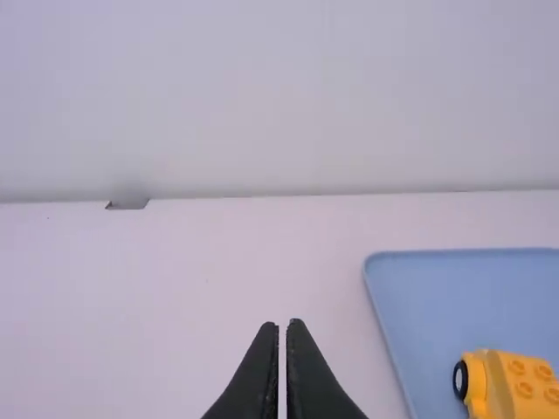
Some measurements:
Relative to the jaws, the side-to-side position of the yellow assembly is 0.154 m to the right.
Depth-wise, along the approach, the yellow assembly lies in front of the fingers by 0.093 m.
As shown by the wrist cam, the gripper reaches the yellow assembly in aim by moving down.
